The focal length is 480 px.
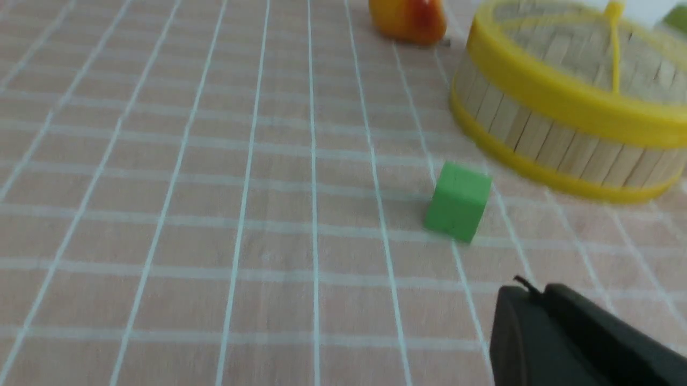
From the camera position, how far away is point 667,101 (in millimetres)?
355

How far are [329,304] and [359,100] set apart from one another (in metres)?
0.232

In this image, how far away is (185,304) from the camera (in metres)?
0.264

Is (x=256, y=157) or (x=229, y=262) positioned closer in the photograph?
(x=229, y=262)

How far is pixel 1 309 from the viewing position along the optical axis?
0.802ft

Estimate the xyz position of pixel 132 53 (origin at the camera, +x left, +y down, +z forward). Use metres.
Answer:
(0.193, -0.132, 0.442)

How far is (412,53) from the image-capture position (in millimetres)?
548

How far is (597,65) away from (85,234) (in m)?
0.377

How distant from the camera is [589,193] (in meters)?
0.389

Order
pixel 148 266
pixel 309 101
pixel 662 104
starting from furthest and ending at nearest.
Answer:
1. pixel 309 101
2. pixel 662 104
3. pixel 148 266

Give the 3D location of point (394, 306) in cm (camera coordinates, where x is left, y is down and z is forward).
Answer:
(-2.8, 6.4, 28.6)

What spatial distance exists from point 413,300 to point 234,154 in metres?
0.171

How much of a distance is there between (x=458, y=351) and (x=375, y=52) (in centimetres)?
36.0

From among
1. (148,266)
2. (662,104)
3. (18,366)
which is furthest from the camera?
(662,104)

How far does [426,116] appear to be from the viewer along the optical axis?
450 mm

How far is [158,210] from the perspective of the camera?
0.310 meters

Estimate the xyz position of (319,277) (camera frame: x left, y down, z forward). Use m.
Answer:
(0.016, 0.048, 0.293)

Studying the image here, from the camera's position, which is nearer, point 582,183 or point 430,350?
point 430,350

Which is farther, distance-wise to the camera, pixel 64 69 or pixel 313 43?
pixel 313 43

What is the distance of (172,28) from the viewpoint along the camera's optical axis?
492mm

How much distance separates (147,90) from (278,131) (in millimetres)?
115

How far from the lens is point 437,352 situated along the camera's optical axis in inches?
10.58

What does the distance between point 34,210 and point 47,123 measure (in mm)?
90
